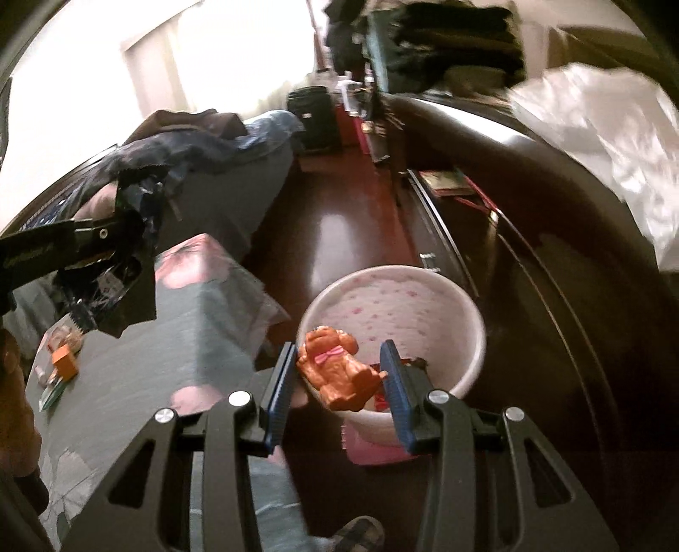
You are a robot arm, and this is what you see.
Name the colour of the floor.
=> The floor is dark reddish brown.
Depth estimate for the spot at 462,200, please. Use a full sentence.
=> The estimated depth of the spot at 462,200 from the camera is 598mm.
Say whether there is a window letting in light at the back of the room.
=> Yes, there is.
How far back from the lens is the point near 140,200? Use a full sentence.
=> From the viewpoint of this photo, the point near 140,200 is 108mm away.
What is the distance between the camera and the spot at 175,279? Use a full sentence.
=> Measured from the camera, the spot at 175,279 is 310mm away.
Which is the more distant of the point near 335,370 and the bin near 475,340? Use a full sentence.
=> Of the point near 335,370 and the bin near 475,340, the more distant from the viewpoint is the bin.
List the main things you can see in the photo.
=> A gripper, a small toy figure, a round tub, a bed with a floral cover, dark furniture, a plastic bag and a curtained window are in view.
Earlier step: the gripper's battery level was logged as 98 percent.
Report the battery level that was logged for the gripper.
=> 98 percent
